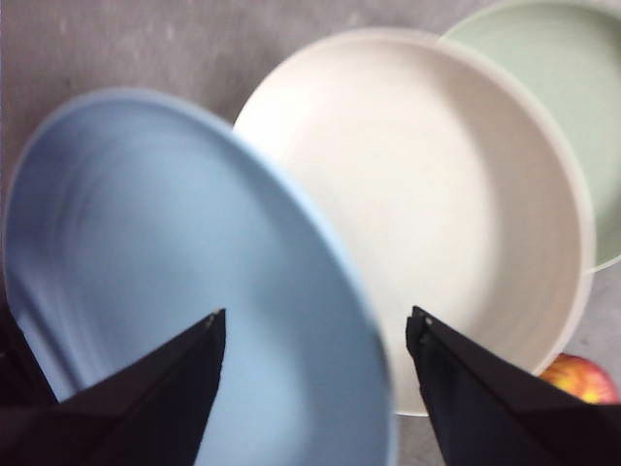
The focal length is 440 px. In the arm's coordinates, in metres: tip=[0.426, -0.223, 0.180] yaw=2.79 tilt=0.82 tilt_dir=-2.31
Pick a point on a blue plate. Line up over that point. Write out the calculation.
Blue plate: pixel (149, 222)
Spot straight below the gripper: (267, 347)
Error right in the image: about -0.053 m
Error up in the image: about 0.053 m
Image right, in the arm's axes = (cos(yaw), sin(yaw)) = (cos(2.79), sin(2.79)) = (-0.939, 0.344)
Image up, in the arm's axes = (-sin(yaw), cos(yaw)) = (-0.344, -0.939)
Move = error right * image right + error up * image up = -0.053 * (-0.939, 0.344) + 0.053 * (-0.344, -0.939) = (0.032, -0.068) m
Target = tip + move = (0.426, -0.223) + (0.032, -0.068) = (0.458, -0.291) m
Distance to move = sqrt(0.032^2 + (-0.068)^2) = 0.075 m
Lined up to begin with (within 0.02 m)? 0.075 >= 0.02, so no
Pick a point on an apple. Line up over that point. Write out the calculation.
Apple: pixel (572, 374)
Spot straight below the gripper: (267, 347)
Error right in the image: about 0.239 m
Error up in the image: about -0.001 m
Image right, in the arm's axes = (cos(yaw), sin(yaw)) = (cos(2.79), sin(2.79)) = (-0.939, 0.344)
Image up, in the arm's axes = (-sin(yaw), cos(yaw)) = (-0.344, -0.939)
Move = error right * image right + error up * image up = 0.239 * (-0.939, 0.344) + (-0.001) * (-0.344, -0.939) = (-0.224, 0.083) m
Target = tip + move = (0.426, -0.223) + (-0.224, 0.083) = (0.202, -0.140) m
Distance to move = sqrt((-0.224)^2 + 0.083^2) = 0.239 m
Lined up to begin with (within 0.02 m)? 0.239 >= 0.02, so no
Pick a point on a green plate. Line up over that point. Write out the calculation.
Green plate: pixel (559, 48)
Spot straight below the gripper: (267, 347)
Error right in the image: about 0.204 m
Error up in the image: about 0.216 m
Image right, in the arm's axes = (cos(yaw), sin(yaw)) = (cos(2.79), sin(2.79)) = (-0.939, 0.344)
Image up, in the arm's axes = (-sin(yaw), cos(yaw)) = (-0.344, -0.939)
Move = error right * image right + error up * image up = 0.204 * (-0.939, 0.344) + 0.216 * (-0.344, -0.939) = (-0.266, -0.133) m
Target = tip + move = (0.426, -0.223) + (-0.266, -0.133) = (0.160, -0.356) m
Distance to move = sqrt((-0.266)^2 + (-0.133)^2) = 0.297 m
Lined up to begin with (within 0.02 m)? 0.297 >= 0.02, so no
